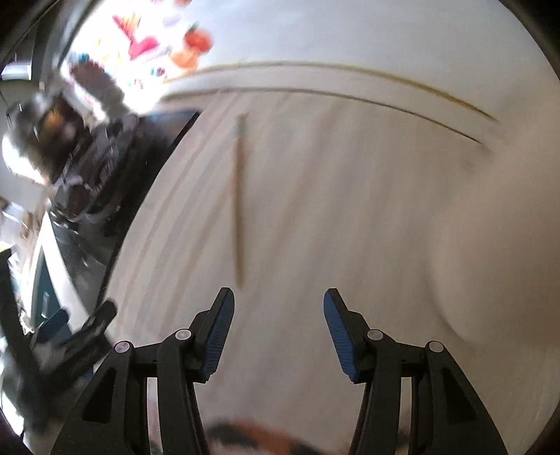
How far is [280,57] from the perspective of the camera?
25.3cm

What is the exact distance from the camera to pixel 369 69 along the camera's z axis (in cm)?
21.2

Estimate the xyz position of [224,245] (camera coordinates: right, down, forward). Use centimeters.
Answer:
(-5.6, 0.9, 21.8)

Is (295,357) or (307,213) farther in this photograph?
(307,213)

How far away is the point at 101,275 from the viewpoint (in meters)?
0.252

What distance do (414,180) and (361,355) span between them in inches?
7.83

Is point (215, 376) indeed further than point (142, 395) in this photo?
Yes

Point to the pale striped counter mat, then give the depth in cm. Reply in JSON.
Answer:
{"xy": [333, 209], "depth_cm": 20.4}

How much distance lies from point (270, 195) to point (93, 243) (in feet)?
1.092

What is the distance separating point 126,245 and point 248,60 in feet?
1.169

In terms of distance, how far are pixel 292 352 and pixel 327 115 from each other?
0.274m

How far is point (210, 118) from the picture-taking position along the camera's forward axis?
0.297m

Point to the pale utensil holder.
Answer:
(507, 263)

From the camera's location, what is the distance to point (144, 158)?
306 mm

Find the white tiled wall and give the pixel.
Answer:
(350, 42)

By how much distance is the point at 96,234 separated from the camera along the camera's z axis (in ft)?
0.932

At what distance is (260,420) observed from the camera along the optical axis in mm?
152

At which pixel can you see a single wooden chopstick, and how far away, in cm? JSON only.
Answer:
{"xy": [239, 195], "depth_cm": 23.4}

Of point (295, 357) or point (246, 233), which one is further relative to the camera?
point (246, 233)

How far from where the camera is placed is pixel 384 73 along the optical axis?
205 millimetres

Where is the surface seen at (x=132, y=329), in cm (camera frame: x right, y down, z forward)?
(-18.8, 11.9, 21.0)
